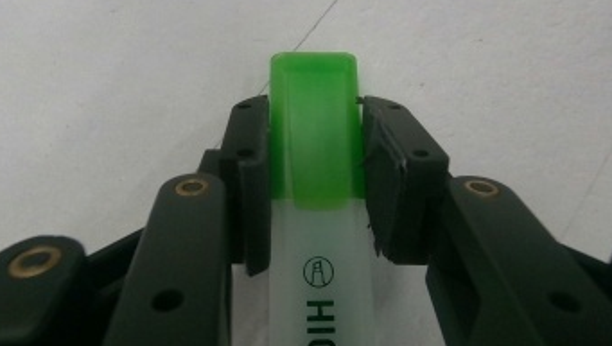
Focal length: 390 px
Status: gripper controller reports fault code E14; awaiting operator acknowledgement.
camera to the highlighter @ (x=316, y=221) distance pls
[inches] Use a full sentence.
Along the camera's viewing axis, the highlighter @ (x=316, y=221) is 3.3 inches out.
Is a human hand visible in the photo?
No, none is visible.
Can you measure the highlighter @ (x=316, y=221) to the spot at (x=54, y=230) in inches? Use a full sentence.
The highlighter @ (x=316, y=221) and the spot at (x=54, y=230) are 2.9 inches apart.
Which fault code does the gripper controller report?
E14
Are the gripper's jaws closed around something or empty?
Closed around an object
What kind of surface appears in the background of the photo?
The background is a plain, whitish surface with a thin dark line across it.
